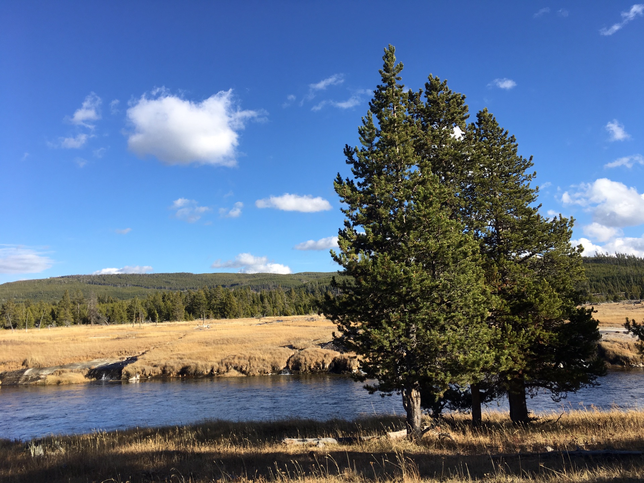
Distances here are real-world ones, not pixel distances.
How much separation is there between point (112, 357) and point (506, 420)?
156ft

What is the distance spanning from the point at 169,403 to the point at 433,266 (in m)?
25.5

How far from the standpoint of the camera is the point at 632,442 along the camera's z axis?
12.0m

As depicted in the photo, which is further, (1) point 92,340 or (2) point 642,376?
(1) point 92,340

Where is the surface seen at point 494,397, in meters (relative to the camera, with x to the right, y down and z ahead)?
(8.20, 7.42, 18.73)

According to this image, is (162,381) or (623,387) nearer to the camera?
(623,387)

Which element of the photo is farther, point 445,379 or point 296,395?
point 296,395

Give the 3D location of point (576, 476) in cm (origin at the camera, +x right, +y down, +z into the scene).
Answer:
(500, 461, 774)

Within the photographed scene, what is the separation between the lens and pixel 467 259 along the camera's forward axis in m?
14.0

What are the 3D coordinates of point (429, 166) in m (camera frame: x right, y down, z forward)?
(4.29, -3.00, 15.69)

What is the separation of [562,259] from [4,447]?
24.9 meters

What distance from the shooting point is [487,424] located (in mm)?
16938

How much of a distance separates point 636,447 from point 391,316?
25.3 ft

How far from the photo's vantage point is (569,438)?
1327 centimetres

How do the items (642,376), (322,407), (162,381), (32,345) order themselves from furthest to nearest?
(32,345)
(162,381)
(642,376)
(322,407)

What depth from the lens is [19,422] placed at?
2592 centimetres

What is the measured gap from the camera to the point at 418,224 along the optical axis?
1388 centimetres

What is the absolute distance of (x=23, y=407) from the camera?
30.2m

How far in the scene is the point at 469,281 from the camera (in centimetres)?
1373

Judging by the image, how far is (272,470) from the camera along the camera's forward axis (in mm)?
10414

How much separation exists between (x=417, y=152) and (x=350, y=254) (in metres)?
7.09

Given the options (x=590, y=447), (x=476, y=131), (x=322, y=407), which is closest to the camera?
(x=590, y=447)

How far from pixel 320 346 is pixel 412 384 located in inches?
1393
